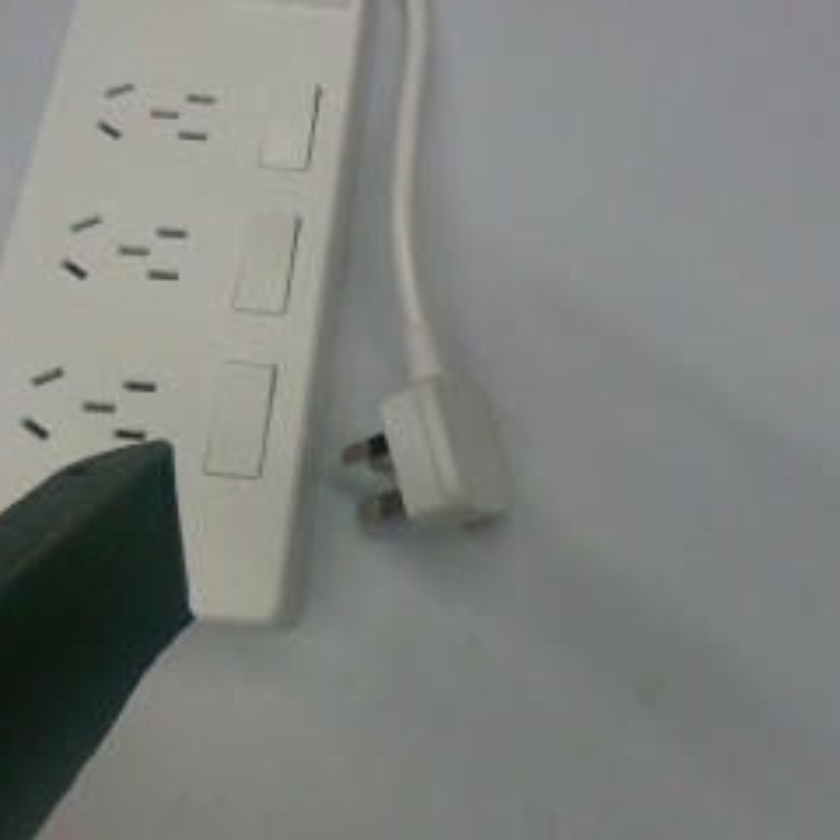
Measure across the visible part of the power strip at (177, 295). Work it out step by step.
Actual size: about 8.7 cm
Edges: (1, 273), (334, 316)
Apparent size = sqrt((334 - 1)^2 + (316 - 273)^2) = 336 px
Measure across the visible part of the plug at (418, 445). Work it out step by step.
Actual size: about 3.4 cm
Edges: (403, 391), (442, 525)
Apparent size = sqrt((442 - 403)^2 + (525 - 391)^2) = 140 px
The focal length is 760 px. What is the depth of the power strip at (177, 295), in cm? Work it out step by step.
Depth = focal length * actual size / apparent size = 760 * 8.7 / 336 = 19.7 cm
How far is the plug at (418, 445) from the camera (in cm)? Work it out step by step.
Depth = focal length * actual size / apparent size = 760 * 3.4 / 140 = 18.5 cm
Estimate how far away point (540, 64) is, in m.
0.260
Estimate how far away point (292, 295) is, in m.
0.200
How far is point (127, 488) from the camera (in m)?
0.079
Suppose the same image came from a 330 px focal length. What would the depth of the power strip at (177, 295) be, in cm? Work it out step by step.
Depth = focal length * actual size / apparent size = 330 * 8.7 / 336 = 8.5 cm
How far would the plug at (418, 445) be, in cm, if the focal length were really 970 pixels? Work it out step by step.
Depth = focal length * actual size / apparent size = 970 * 3.4 / 140 = 23.6 cm
